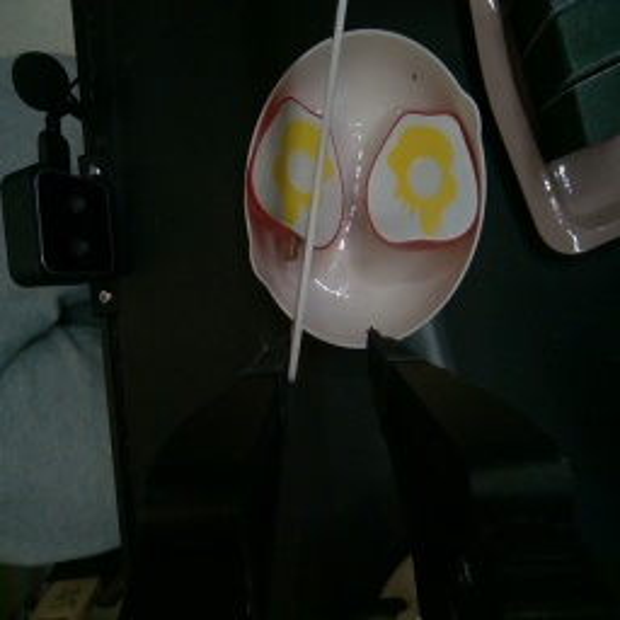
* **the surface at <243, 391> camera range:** 10.3 cm
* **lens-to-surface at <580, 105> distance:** 16.0 cm
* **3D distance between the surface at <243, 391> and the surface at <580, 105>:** 16.5 cm
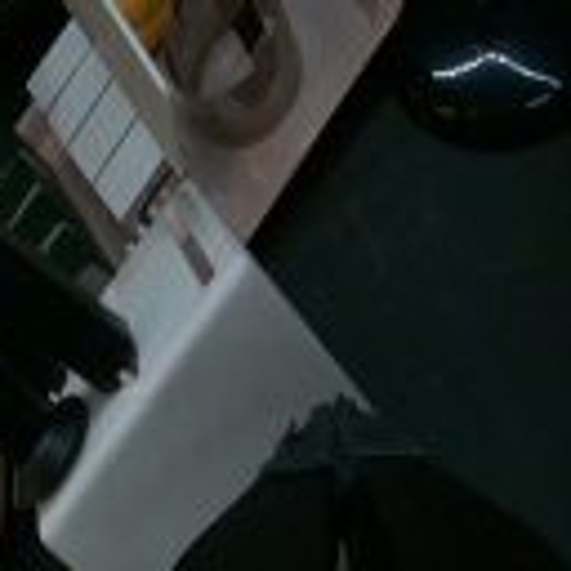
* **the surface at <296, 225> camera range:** 30.5 cm
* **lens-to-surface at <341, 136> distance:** 30.8 cm
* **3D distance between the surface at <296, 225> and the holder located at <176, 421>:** 15.8 cm
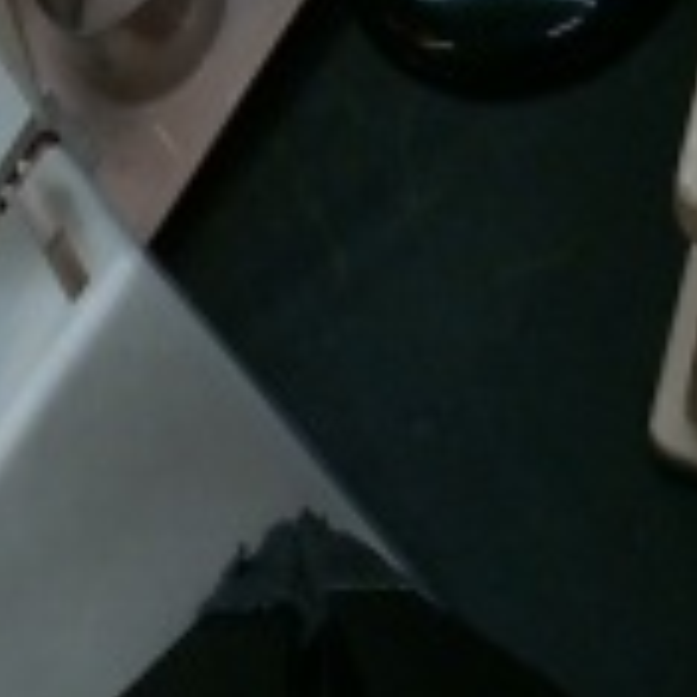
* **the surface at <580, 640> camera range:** 23.3 cm
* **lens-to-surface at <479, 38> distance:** 27.0 cm
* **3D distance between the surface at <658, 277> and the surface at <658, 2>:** 5.9 cm
